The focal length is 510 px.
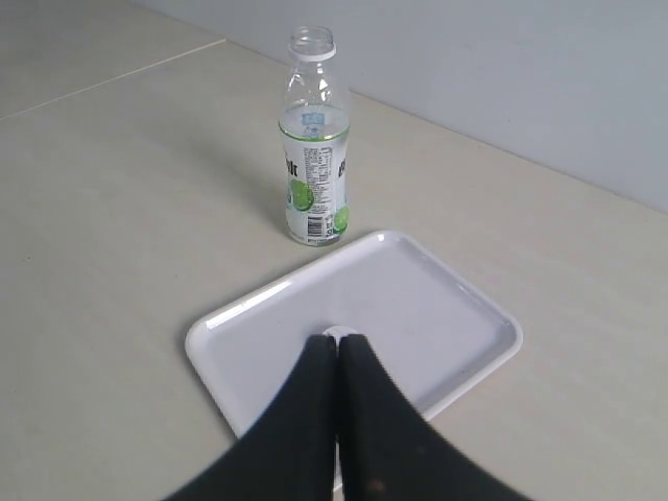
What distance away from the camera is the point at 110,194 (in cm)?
62.9

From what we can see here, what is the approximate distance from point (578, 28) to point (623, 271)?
269mm

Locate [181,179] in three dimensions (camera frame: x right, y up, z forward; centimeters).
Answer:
(-19.2, 6.5, 65.5)

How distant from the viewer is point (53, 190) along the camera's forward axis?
0.633 m

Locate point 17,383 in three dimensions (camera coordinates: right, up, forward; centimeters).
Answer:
(-26.5, -12.9, 43.6)

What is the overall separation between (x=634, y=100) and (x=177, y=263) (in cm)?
52.7

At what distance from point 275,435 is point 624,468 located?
0.411 m

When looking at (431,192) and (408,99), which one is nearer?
(431,192)

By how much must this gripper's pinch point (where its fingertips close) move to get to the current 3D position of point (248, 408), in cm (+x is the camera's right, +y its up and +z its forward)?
(-6.9, -11.1, 29.7)

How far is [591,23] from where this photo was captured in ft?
1.837

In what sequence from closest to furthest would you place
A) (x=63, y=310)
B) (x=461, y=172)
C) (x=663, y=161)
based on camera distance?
(x=63, y=310) → (x=663, y=161) → (x=461, y=172)

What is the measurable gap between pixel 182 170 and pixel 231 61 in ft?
1.106

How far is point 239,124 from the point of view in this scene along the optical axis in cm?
75.7

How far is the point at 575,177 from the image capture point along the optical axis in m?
0.669

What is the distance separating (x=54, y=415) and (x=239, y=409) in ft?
0.482

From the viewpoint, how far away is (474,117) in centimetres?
72.6

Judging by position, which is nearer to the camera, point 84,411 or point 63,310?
point 84,411

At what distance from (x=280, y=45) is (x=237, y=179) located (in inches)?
14.60

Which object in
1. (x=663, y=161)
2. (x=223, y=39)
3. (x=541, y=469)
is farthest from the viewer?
(x=223, y=39)

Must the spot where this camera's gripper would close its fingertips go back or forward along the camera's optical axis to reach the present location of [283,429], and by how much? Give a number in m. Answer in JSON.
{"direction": "back", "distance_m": 0.042}

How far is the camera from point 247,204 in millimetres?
618

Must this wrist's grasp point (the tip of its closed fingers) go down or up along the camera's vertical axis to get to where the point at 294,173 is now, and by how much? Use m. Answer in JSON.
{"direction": "up", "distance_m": 0.088}

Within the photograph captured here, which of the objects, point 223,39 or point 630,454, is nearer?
point 630,454

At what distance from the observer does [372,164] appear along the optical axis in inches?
27.06

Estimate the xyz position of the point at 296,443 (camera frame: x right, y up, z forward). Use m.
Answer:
(-0.005, -0.031, 0.074)

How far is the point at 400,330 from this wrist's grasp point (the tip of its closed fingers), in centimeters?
36.6

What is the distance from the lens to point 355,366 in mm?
99
